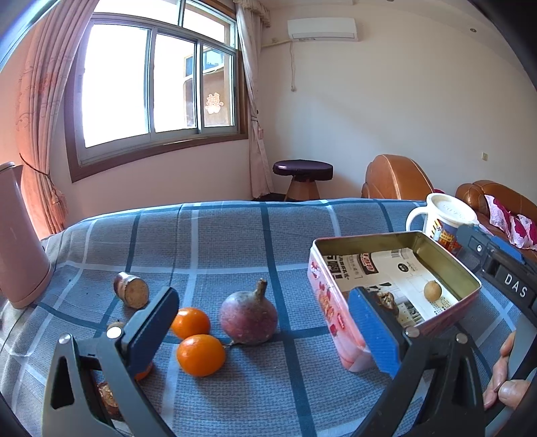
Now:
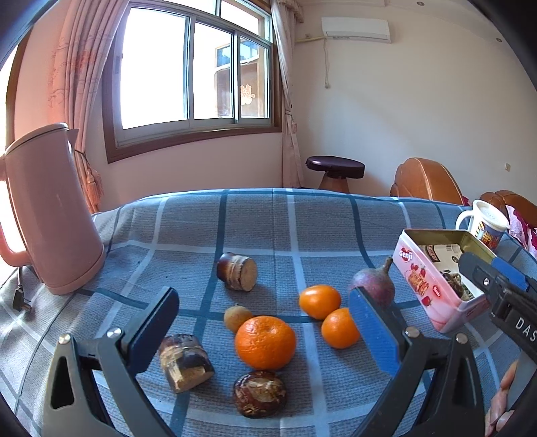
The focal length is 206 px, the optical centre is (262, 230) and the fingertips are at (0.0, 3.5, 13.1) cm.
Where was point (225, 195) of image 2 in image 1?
[139, 214]
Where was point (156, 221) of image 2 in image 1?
[85, 243]
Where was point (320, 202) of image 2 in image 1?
[225, 215]
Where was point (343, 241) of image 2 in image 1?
[248, 256]
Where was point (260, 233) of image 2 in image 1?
[163, 251]
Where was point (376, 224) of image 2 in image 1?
[291, 234]
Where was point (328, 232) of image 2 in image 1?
[231, 246]
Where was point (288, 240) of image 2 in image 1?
[189, 257]
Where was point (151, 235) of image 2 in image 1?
[82, 256]
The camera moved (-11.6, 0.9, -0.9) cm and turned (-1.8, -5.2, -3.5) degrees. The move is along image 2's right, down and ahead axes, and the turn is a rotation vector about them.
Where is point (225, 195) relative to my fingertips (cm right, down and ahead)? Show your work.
Match in image 1: (139, 214)
Lens distortion: too large to triangulate
Estimated depth: about 32.3 cm
Right of the camera: about -6.0 cm
Down from the camera: about -5.6 cm
From the fingertips = (right, down, depth) - fingertips = (-6.0, -5.6, 32.3) - (0.0, 3.5, 13.1) = (-6.0, -9.1, 19.2) cm
Would closing now pinch that exact spot? no
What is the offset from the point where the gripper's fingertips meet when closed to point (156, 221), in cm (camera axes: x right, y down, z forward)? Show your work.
Match in image 1: (85, 243)
Lens distortion: too large to triangulate
Estimated depth: about 29.5 cm
Right of the camera: about -16.8 cm
Down from the camera: about -1.3 cm
From the fingertips = (right, down, depth) - fingertips = (-16.8, -1.3, 29.5) - (0.0, 3.5, 13.1) = (-16.8, -4.8, 16.4) cm
Would closing now pinch that exact spot? no
